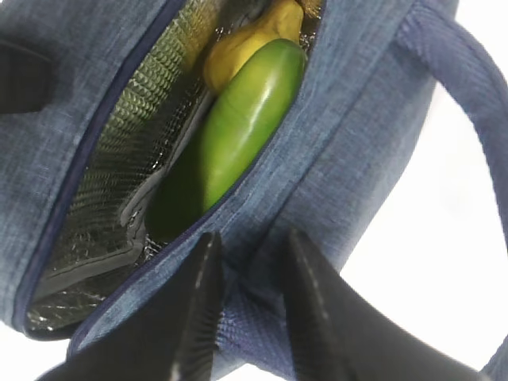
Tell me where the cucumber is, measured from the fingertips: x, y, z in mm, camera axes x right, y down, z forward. (-9, -53, 106)
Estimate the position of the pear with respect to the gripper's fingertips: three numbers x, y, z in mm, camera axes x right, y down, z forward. (-4, -108, 117)
